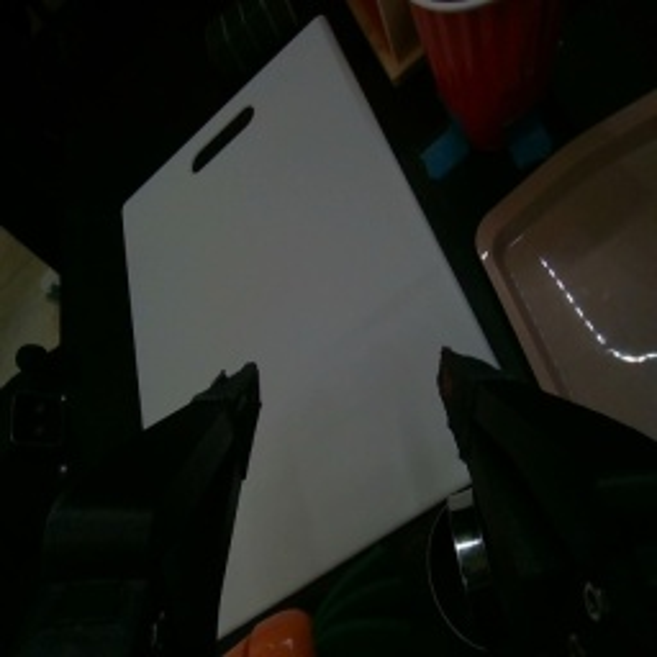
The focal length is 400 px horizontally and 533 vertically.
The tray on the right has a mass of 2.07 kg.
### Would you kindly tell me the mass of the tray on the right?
The tray on the right has a mass of 2.07 kg.

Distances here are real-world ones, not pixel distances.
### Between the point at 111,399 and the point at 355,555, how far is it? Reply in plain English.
Straight-line distance, the point at 355,555 to the point at 111,399: 26.0 cm.

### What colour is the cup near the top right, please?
Red on the outside.

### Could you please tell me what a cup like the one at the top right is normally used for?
It is normally used for holding drinks.

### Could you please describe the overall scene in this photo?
The photo shows a dimly lit, dark surface with a flat board with a slot-shaped handle hole lying at an angle in the middle. The two jaws of a gripper reach in from the bottom, and a tray with a raised rim sits to the right. A cup stands near the top right, and a rounded object is partly visible at the bottom edge.

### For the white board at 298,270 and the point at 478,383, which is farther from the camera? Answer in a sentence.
Between the white board at 298,270 and the point at 478,383, the more distant from the lens is the white board at 298,270.

